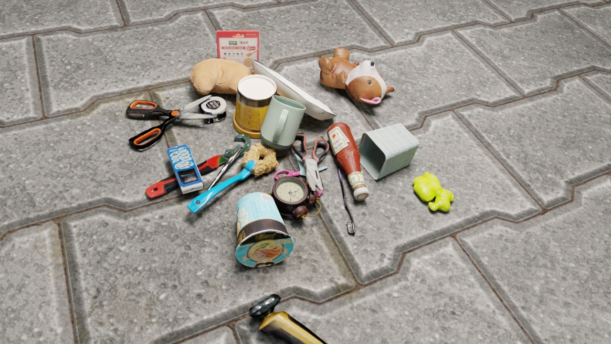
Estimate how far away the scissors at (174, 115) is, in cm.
105.5
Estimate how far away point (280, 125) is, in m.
0.958
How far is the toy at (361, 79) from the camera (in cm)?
117.6
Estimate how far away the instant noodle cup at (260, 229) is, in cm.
86.2
